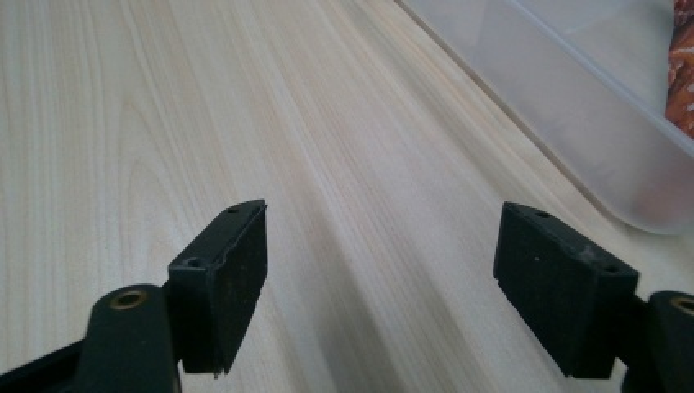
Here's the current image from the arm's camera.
**Between pixel (385,203) and pixel (220,234), what's closest to the camera?**
Pixel (220,234).

**depth from camera for pixel (681,243)
Round it.**
Approx. 14 cm.

**Depth reading at pixel (431,302)? Round it.**
Approx. 13 cm.

**Let me check the distance from pixel (385,203) to pixel (431,302). Round it.**
Approx. 4 cm.

**Tell me the distance from the camera to pixel (228,311). Round it.**
Approx. 7 cm.

**please estimate depth for pixel (48,105)
Round it.**
Approx. 19 cm.

